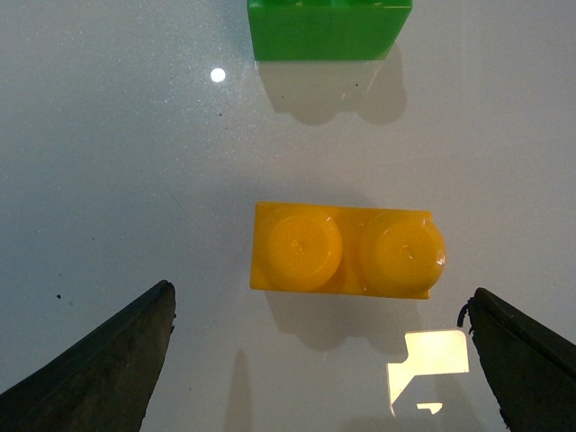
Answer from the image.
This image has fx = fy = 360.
**Question:** Which one is farther, camera-wise: the yellow block at (346,250) or pixel (572,236)?
**Answer:** Pixel (572,236).

**Question:** Depth reading at pixel (431,107) in mm? No need to be exact. Say it as you would aloud.
**Answer:** One hundred seventy-one millimetres.

**Question:** From where this photo was taken, how far away is pixel (393,409) in mm? No need to be exact. Say it as you would aloud.
**Answer:** One hundred fifty-seven millimetres.

**Question:** In this photo, does pixel (381,14) lie less than 200 millimetres from the point the shot was taken from? Return a boolean.
**Answer:** True

**Question:** How far away does pixel (218,344) sit from the point where this was shot in mm? No need to be exact. Say it as you would aloud.
**Answer:** One hundred fifty-nine millimetres.

**Question:** I want to know how far the yellow block at (346,250) is from pixel (381,14). Give it in mm. No need to be exact. Say it as you would aloud.
**Answer:** Ninety-one millimetres.

